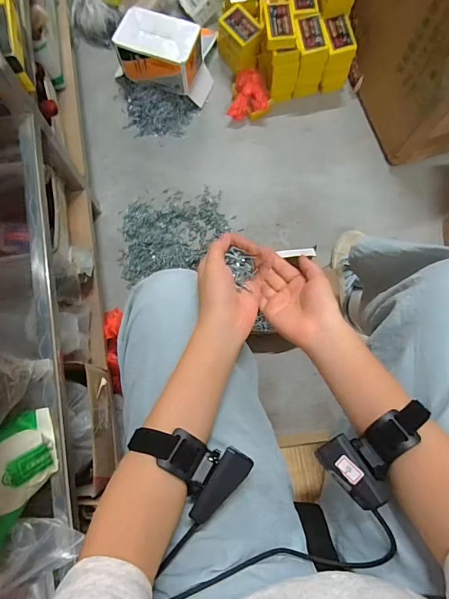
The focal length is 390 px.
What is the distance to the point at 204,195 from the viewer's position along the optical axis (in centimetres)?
99.1

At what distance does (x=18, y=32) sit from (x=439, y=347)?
2.466 feet

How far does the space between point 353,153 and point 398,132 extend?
10.9 cm

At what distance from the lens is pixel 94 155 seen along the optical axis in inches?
40.18

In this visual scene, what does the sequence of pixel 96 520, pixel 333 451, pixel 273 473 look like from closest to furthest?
pixel 96 520 → pixel 333 451 → pixel 273 473

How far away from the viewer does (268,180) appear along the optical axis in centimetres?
98.7

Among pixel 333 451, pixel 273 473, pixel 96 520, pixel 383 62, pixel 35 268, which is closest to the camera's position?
pixel 96 520

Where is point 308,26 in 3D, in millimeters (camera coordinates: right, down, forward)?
(183, -584, 893)

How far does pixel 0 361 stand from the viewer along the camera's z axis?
49.8 centimetres

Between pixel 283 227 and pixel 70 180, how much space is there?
490 mm

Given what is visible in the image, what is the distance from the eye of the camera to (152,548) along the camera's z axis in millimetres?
307

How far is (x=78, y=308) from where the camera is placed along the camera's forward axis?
2.532ft

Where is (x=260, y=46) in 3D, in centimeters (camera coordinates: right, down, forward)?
(8.5, -57.4, 94.9)

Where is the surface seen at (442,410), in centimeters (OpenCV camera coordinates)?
(21.2, 10.9, 36.2)

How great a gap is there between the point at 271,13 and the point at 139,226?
1.755 ft

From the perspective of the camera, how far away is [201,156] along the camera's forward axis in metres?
1.019

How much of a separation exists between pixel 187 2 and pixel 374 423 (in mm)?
1140

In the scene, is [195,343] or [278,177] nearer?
[195,343]

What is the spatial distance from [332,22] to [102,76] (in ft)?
1.892

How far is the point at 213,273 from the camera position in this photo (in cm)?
38.5

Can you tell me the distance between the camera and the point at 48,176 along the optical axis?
77.4cm

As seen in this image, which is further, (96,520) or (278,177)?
(278,177)

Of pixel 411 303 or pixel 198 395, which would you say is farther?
pixel 411 303
